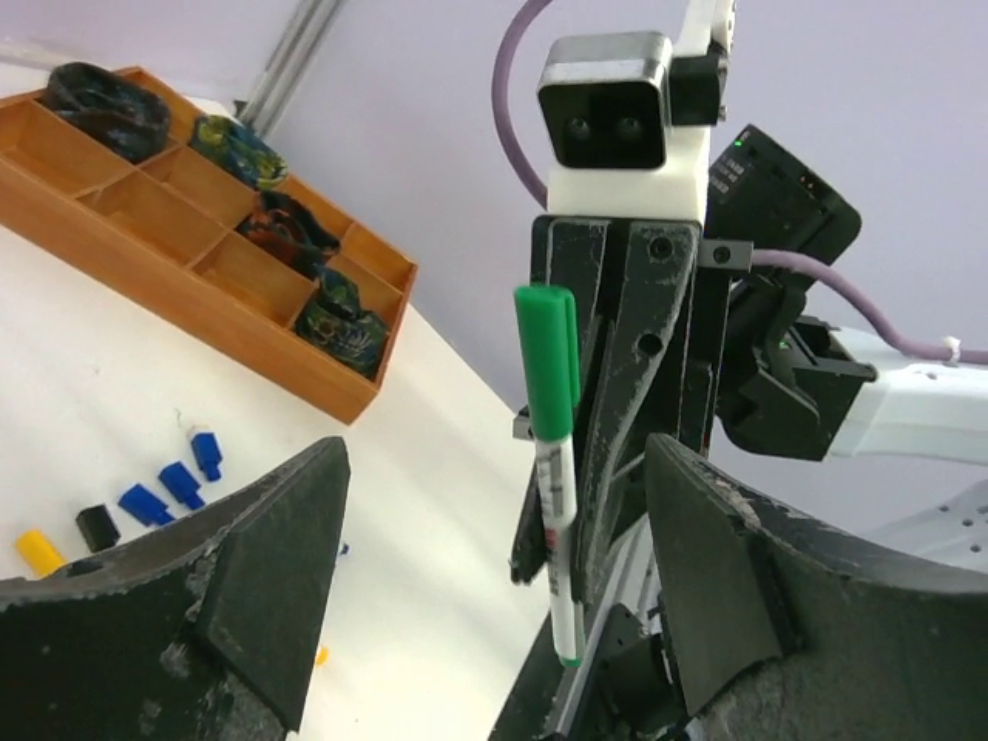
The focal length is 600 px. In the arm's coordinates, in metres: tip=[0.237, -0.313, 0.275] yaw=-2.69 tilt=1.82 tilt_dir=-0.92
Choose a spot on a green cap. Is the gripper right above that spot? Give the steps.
Green cap: pixel (544, 307)
Going straight down, the gripper lands at: (493, 447)
Gap right in the image ≈ -0.013 m, after correcting for the viewing angle (in raw pixels, the point is right of the landing spot)
Gap up in the image ≈ 0.004 m
Image right, in the arm's axes = (cos(yaw), sin(yaw)) = (cos(-2.69), sin(-2.69)) = (-0.900, -0.436)
Image up, in the arm's axes = (-sin(yaw), cos(yaw)) = (0.436, -0.900)
Move = gap right × image right + gap up × image up = -0.013 × (-0.900, -0.436) + 0.004 × (0.436, -0.900) = (0.013, 0.002) m
New position = tip + move = (0.237, -0.313) + (0.013, 0.002) = (0.250, -0.311) m
Length of the move = √(0.013² + 0.002²) = 0.013 m
Lined up (within 0.02 m)? 0.013 < 0.02, so yes
